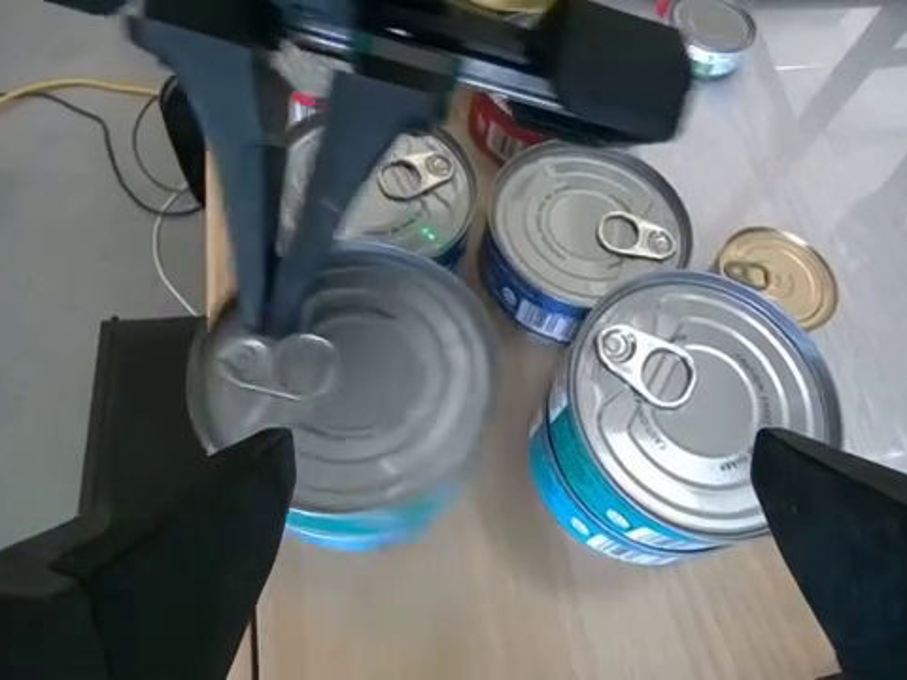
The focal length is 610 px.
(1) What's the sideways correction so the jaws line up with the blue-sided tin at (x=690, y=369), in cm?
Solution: Right 5.6 centimetres
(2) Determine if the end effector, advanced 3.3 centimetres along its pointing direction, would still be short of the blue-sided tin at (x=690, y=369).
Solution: Yes
